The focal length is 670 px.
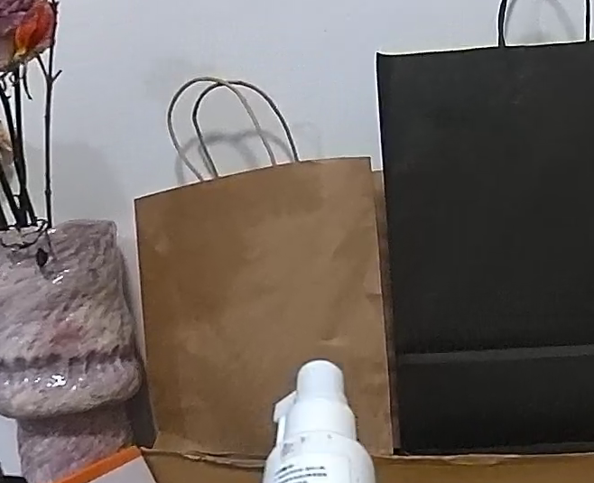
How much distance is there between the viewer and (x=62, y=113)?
1.980 ft

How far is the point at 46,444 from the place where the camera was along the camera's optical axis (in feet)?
1.577

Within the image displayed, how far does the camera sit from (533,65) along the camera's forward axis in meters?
0.403

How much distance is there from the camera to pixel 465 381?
0.400 m

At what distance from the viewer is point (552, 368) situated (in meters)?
0.386

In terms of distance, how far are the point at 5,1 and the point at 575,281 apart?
0.405m

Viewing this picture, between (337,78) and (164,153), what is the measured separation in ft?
0.527

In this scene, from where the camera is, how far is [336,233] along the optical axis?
47.5 cm

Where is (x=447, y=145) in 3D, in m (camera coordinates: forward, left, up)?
(0.414, -0.093, 0.062)

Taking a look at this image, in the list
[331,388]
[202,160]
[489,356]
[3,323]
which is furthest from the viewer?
[202,160]

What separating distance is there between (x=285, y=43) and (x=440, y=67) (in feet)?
0.565

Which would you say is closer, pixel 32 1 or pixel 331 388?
pixel 331 388

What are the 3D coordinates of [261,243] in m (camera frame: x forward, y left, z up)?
(0.490, 0.026, -0.001)

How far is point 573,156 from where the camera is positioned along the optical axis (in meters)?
0.391

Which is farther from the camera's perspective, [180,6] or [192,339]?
[180,6]

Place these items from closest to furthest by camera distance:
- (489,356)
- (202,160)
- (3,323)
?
(489,356) → (3,323) → (202,160)

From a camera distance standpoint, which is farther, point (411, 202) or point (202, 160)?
point (202, 160)

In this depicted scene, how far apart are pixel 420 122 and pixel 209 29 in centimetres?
23.9

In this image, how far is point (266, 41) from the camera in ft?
1.813

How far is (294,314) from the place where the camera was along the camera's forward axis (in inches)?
18.59

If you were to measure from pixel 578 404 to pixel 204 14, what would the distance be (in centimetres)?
43.5

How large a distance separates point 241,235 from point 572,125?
0.810 feet

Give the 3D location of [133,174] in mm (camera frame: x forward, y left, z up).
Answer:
(584, 145, 62)
